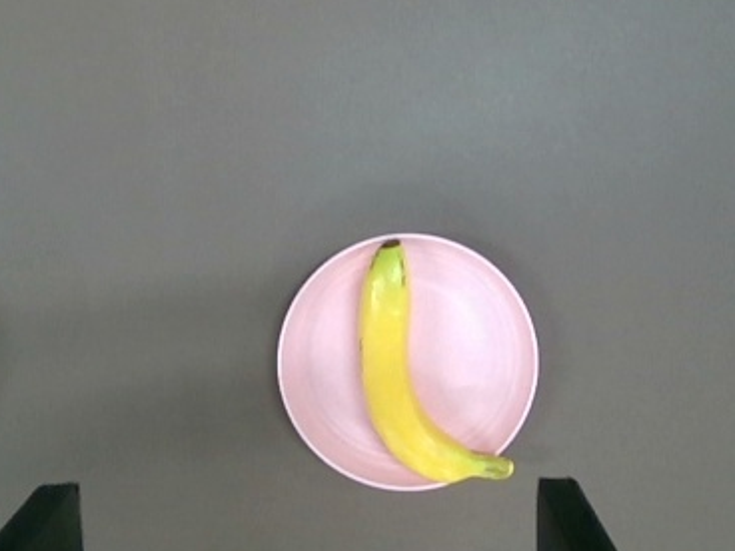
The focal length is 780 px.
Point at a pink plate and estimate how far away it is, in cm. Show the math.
Position in the image: (472, 340)
Edges: (294, 425), (518, 294)
Size in the image = √((518 - 294)² + (425 - 294)²) = 259 px
Real size ≈ 19.8 cm
Distance from the camera = focal length · real size / size in the image = 780 · 19.8 / 259 = 59.6 cm
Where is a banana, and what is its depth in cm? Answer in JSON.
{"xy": [410, 434], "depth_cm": 57.8}
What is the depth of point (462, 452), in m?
0.585
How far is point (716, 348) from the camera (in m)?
0.602
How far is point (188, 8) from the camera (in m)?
0.595
